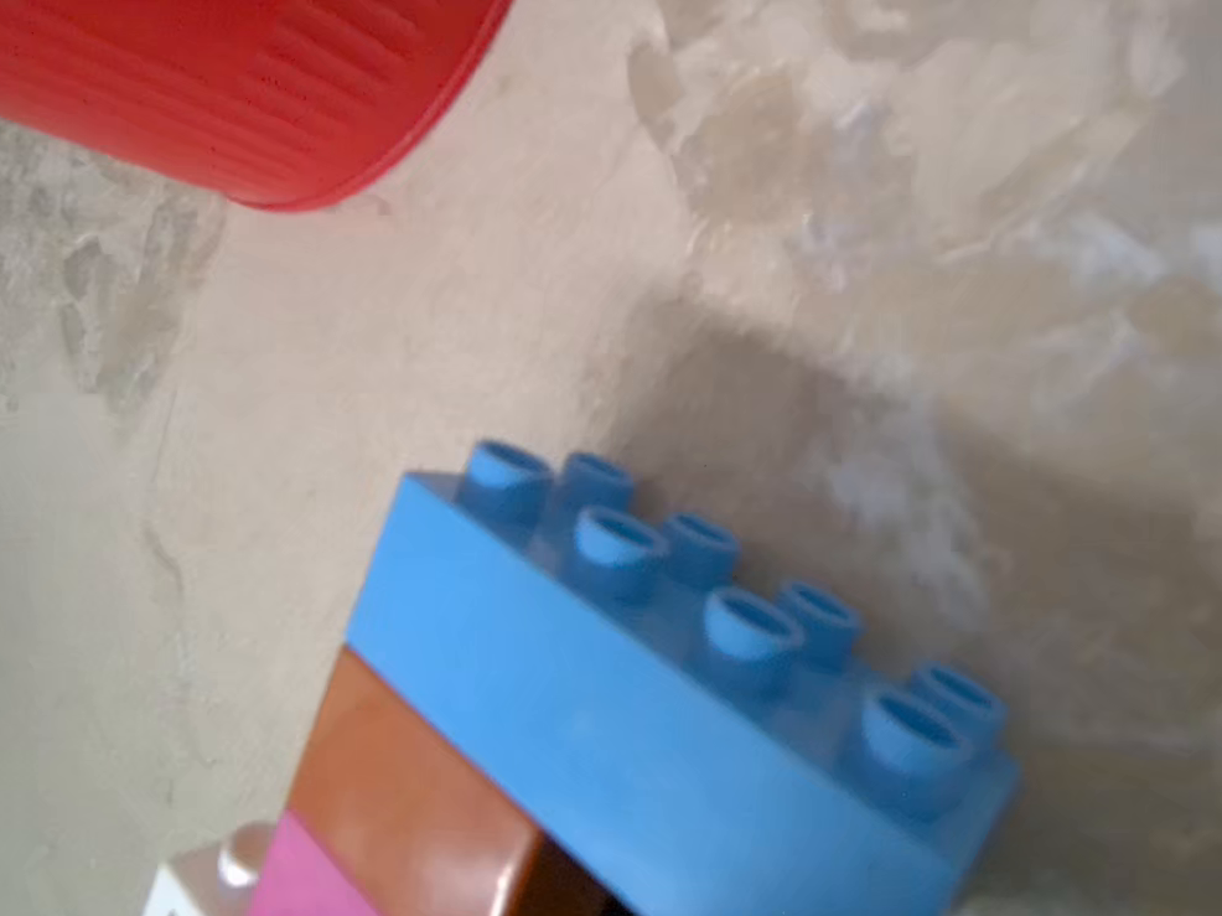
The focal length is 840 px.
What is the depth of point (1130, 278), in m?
0.086
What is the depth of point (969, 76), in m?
0.095
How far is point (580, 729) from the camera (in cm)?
7.4
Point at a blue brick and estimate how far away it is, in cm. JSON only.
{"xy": [773, 795], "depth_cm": 6.6}
